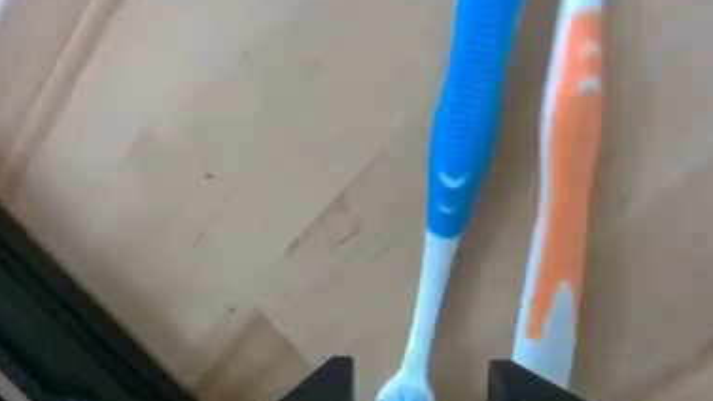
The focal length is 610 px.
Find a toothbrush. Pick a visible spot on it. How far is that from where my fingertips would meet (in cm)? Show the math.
Where the fingertips would meet: pixel (421, 383), depth ≈ 11.0 cm
Toothbrush: pixel (572, 108), depth ≈ 11.1 cm
Ahead = object depth − fingertip depth = 11.1 − 11.0 = 0.1 cm
Right of the fingertips ≈ 2.8 cm
Down from the fingertips ≈ -5.0 cm
Distance = √(ahead² + right² + down²) = √(0.1² + 2.8² + (-5.0)²) = 5.7 cm
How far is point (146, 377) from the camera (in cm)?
15.7
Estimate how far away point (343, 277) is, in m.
0.138
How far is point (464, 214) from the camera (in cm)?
12.2
